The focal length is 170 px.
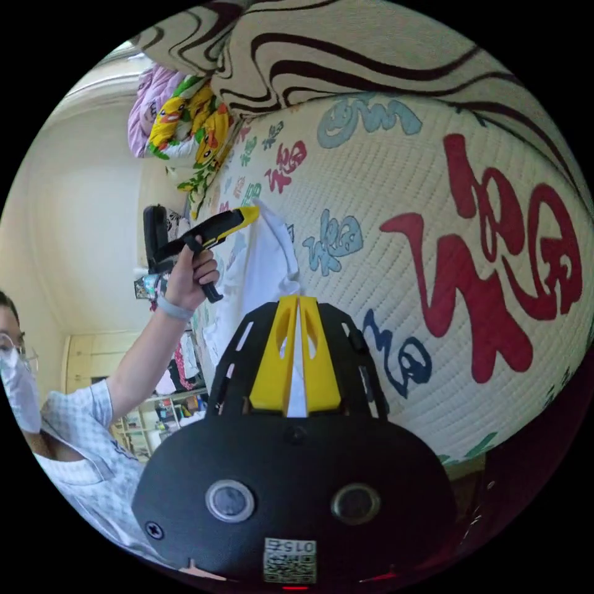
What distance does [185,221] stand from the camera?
1.212 m

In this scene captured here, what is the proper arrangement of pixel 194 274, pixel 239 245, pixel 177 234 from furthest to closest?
1. pixel 177 234
2. pixel 239 245
3. pixel 194 274

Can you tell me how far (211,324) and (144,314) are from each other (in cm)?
244.9

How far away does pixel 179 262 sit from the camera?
0.233 meters

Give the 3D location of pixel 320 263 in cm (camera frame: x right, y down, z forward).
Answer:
(2.9, -4.4, 19.9)

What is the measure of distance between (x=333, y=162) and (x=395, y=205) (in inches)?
4.21

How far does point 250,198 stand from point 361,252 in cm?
30.6

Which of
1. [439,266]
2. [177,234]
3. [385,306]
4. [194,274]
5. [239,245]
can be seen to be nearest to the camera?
[439,266]

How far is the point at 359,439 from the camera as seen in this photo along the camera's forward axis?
0.043m

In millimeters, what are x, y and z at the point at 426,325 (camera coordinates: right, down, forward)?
(102, 19, 114)

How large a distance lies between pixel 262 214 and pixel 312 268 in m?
0.170

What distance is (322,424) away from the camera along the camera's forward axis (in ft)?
0.156

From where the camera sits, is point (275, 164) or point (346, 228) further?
point (275, 164)

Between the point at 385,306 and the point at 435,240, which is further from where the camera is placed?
the point at 385,306

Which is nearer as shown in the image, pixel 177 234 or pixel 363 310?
pixel 363 310

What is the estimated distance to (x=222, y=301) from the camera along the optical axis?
1.505ft

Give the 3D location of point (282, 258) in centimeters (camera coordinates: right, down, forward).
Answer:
(-1.9, -6.3, 25.3)

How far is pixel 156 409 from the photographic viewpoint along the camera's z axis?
1744 millimetres

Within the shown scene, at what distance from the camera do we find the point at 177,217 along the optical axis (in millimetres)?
1282

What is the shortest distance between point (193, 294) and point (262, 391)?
263 millimetres

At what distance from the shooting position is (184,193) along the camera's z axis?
4.107ft

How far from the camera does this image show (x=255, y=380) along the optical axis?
66mm

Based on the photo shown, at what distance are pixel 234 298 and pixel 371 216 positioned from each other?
0.338 meters
